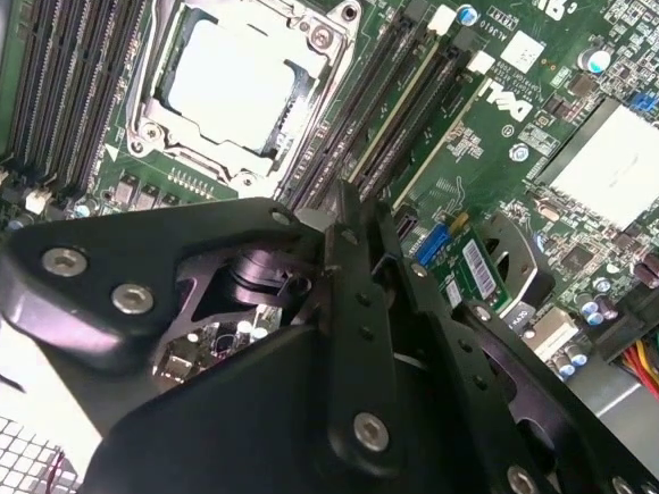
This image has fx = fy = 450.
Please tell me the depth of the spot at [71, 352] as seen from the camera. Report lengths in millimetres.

68 mm.

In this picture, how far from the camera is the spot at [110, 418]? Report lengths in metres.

0.064 m.

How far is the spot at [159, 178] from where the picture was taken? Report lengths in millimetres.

210 mm.

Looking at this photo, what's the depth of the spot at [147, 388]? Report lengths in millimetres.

71 mm.

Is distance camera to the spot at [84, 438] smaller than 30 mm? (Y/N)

N.

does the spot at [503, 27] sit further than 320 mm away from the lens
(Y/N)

N.

